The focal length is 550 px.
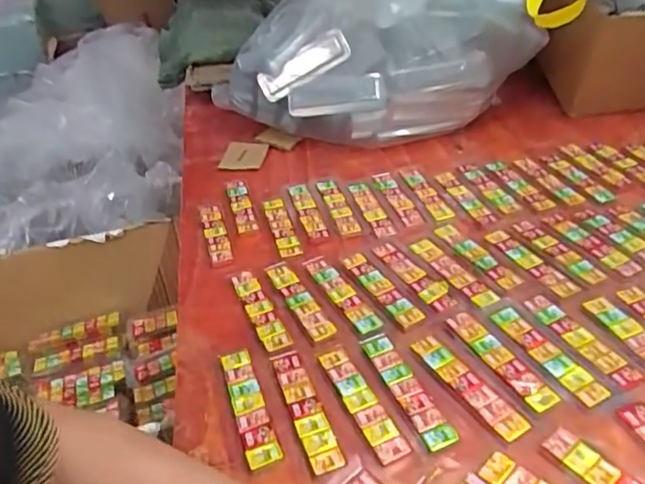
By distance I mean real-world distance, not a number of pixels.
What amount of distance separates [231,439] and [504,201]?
433 mm

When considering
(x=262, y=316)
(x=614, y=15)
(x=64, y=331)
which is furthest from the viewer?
(x=64, y=331)

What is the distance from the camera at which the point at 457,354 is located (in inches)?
19.36

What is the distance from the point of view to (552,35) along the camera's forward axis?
0.769m

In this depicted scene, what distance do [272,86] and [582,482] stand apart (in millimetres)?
625

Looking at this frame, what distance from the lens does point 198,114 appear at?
93.9cm

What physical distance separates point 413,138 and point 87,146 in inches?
43.15

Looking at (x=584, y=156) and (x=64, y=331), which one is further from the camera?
(x=64, y=331)

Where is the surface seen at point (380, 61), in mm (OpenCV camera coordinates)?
(85, -264, 807)

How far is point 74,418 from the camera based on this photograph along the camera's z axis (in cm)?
35.4

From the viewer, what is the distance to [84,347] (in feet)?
2.726

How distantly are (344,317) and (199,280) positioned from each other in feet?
0.589

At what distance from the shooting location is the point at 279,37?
81.5cm

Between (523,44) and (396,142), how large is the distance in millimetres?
215

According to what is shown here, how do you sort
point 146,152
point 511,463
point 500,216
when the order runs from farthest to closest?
point 146,152, point 500,216, point 511,463

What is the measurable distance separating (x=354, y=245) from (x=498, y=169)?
250 millimetres

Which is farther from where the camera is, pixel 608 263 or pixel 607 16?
pixel 607 16

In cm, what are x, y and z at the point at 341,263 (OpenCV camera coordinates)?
(2.0, 2.3, 60.1)

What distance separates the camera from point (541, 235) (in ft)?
2.021

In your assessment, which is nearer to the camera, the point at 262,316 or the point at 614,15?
the point at 262,316

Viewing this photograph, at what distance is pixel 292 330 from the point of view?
0.531 m

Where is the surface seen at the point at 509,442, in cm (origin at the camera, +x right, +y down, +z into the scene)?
(14.3, 15.3, 42.1)

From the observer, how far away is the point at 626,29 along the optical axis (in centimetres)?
75.0
